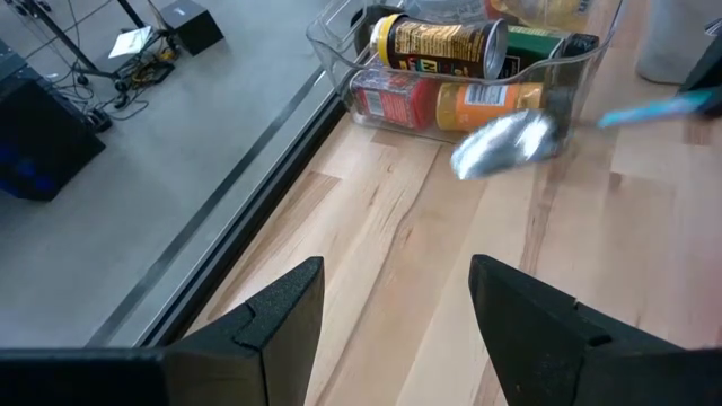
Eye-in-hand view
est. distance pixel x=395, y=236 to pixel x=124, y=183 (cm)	217.5
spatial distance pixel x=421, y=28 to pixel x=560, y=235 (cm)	20.9
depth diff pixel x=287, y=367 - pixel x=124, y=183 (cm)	-193.6
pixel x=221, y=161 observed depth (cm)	189.6
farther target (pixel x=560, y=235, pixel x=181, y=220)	pixel x=181, y=220
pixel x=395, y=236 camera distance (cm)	31.2
